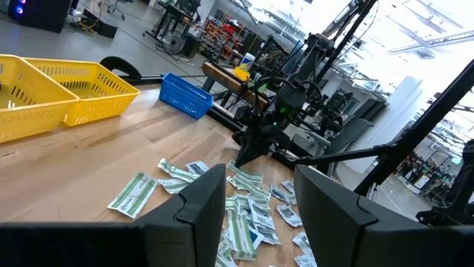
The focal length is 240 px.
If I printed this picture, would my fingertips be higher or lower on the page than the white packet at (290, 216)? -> The fingertips are higher in the picture.
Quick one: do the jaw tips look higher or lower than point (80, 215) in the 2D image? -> In the 2D image, the jaw tips appear higher than point (80, 215).
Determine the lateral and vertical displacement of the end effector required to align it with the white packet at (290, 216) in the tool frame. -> Just 9.6 cm to the right and 27.0 cm down.
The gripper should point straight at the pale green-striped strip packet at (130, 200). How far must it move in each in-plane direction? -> Just 14.9 cm to the left and 12.7 cm down.
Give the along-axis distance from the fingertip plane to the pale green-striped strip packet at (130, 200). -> 16.3 cm ahead.
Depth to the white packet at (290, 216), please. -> Close to 49.6 cm.
